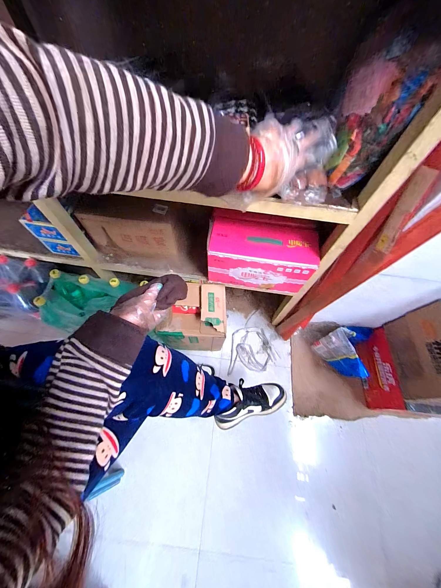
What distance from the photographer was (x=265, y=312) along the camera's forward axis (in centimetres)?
106.1

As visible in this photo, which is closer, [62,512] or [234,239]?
[62,512]

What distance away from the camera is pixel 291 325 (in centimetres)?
90.4

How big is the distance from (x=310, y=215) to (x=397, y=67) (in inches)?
8.73

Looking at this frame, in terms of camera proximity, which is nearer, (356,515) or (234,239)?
(234,239)

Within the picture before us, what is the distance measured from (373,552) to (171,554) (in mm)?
692

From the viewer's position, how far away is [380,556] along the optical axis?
70.7 centimetres

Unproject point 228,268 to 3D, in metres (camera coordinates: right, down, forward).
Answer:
(0.023, -0.074, 0.629)

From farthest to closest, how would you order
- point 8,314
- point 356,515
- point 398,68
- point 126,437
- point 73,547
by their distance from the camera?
point 8,314 > point 356,515 > point 126,437 > point 398,68 > point 73,547

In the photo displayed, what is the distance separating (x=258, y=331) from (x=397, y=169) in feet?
2.551

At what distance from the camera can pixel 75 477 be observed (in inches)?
9.96

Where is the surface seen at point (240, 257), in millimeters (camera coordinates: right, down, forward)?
(54, -98, 568)

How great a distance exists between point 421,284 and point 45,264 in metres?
1.205

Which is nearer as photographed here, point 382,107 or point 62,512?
point 62,512

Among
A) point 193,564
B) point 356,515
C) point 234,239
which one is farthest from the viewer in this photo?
point 356,515

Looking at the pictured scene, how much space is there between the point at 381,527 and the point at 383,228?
3.547 feet

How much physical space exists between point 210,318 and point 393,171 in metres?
0.540

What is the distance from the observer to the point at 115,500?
762 mm

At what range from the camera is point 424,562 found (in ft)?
2.214

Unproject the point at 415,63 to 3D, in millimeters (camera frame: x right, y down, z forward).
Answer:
(265, -314, 289)

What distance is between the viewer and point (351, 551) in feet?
2.425

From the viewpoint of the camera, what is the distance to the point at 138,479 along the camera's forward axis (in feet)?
2.636

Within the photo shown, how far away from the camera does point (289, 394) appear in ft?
2.946
